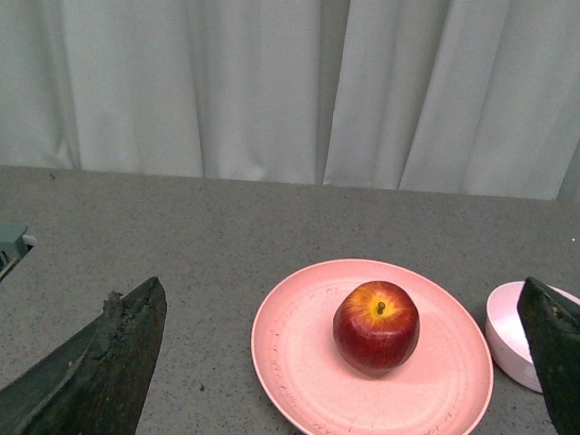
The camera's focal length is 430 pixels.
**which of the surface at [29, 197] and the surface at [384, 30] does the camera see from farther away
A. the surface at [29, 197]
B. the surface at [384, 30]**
A

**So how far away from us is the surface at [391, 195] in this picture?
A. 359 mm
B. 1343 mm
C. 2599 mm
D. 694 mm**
D

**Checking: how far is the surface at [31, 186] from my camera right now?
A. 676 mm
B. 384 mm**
A

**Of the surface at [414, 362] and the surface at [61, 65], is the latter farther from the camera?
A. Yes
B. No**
A

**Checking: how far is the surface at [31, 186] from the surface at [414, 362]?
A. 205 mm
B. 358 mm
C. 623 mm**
C

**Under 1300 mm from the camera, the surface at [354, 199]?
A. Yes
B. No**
A

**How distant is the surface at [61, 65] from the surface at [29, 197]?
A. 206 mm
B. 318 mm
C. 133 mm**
A

